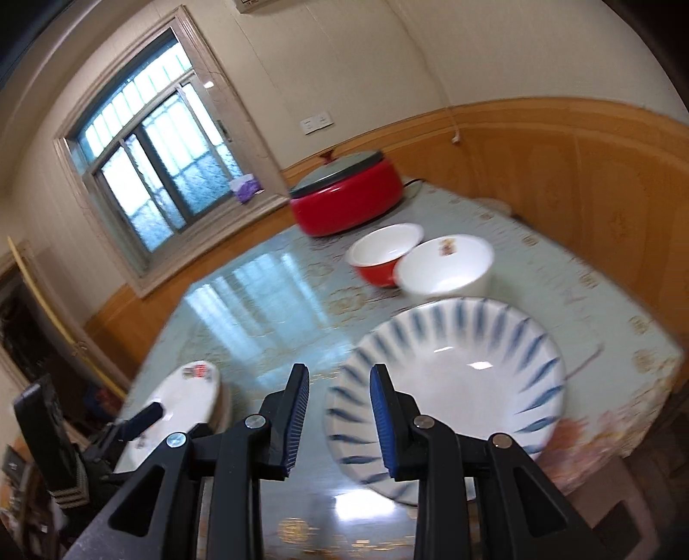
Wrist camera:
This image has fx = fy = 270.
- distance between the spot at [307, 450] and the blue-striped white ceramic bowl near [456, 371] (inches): 6
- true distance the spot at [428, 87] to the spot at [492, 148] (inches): 21
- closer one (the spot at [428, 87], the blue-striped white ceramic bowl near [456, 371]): blue-striped white ceramic bowl near [456, 371]
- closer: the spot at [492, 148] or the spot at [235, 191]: spot at [492, 148]
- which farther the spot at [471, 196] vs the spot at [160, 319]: spot at [160, 319]
